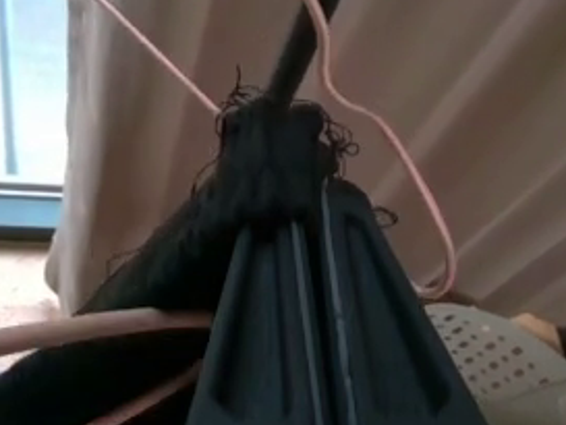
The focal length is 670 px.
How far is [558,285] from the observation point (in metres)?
1.299

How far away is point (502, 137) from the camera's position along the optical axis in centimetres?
80.7

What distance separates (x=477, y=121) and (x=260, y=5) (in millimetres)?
289

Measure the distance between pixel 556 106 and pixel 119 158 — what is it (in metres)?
0.501

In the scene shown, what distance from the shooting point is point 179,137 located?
773mm

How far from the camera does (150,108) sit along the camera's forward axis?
2.311ft

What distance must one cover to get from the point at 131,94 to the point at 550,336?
1279 millimetres

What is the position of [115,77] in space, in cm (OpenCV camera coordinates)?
(-16.8, -13.3, 65.6)

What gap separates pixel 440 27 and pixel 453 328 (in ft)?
2.238

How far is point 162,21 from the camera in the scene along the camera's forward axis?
62.9cm

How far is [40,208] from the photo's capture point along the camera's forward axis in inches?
51.45

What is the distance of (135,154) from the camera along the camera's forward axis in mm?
766

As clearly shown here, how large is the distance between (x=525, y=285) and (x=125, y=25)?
0.925 meters

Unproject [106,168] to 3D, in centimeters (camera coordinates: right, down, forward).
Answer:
(-21.0, -5.1, 77.9)

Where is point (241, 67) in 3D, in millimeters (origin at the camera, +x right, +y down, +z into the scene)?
(-46, -153, 710)

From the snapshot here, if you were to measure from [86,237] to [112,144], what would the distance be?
217mm

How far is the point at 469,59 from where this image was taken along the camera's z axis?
696 mm

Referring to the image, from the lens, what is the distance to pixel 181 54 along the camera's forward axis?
2.200ft
